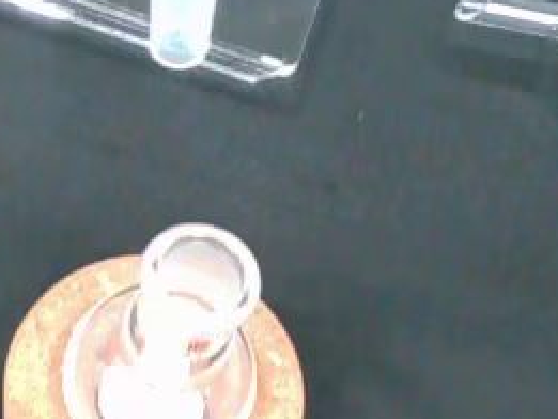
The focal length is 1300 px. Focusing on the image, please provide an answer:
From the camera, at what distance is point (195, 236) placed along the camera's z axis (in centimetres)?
29.2

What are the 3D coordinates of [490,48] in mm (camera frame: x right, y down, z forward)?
(72, -55, 460)

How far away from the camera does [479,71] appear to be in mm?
454

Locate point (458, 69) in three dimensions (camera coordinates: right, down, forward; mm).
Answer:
(60, -47, 453)

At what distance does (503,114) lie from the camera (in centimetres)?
44.6

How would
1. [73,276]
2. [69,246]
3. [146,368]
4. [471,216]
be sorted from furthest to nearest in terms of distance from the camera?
1. [471,216]
2. [69,246]
3. [73,276]
4. [146,368]

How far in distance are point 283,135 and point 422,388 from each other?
0.095 m

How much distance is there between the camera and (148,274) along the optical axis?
28.7 centimetres

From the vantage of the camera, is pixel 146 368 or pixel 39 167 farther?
pixel 39 167

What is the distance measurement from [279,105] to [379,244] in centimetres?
5.9

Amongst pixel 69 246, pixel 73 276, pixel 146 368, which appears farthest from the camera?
pixel 69 246

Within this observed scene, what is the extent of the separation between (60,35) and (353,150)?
4.01 inches

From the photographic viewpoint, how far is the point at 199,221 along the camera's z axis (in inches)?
15.77

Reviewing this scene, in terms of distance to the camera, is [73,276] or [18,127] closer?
[73,276]

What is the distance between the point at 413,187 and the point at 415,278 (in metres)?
0.034

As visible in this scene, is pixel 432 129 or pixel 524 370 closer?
pixel 524 370

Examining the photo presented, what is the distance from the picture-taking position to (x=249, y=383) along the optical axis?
33.6 centimetres

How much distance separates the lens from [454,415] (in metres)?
0.382

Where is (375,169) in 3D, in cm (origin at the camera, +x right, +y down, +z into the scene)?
(3.1, -1.3, 42.4)

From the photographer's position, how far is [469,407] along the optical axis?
384mm

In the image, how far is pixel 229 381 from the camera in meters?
0.333

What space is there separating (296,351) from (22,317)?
0.264 feet
